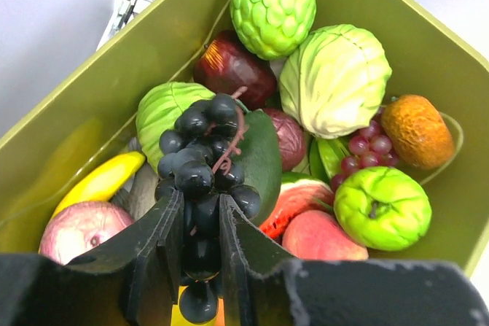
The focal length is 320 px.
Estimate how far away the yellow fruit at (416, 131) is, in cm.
26.7
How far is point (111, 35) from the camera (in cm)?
40.9
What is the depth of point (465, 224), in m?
0.23
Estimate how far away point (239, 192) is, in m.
0.16
